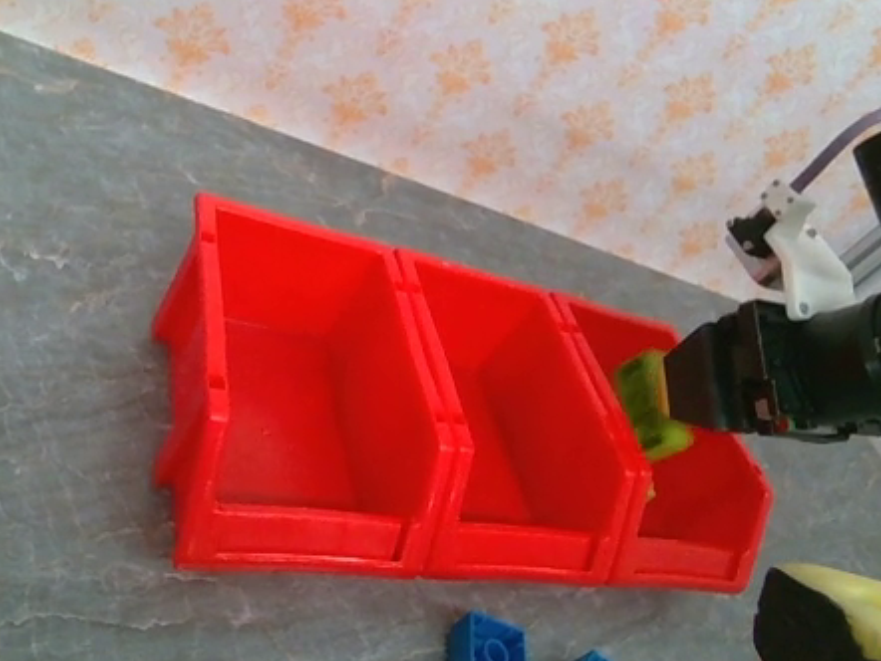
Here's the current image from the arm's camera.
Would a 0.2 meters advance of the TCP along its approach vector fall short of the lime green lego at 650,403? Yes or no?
yes
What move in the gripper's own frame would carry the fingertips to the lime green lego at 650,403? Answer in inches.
right 6.7 inches; down 7.0 inches; forward 13.2 inches
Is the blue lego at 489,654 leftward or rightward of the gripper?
right
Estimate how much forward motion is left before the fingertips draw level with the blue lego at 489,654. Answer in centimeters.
around 20.0 centimeters
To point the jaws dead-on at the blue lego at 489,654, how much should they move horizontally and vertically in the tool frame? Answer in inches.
right 2.4 inches; down 9.4 inches
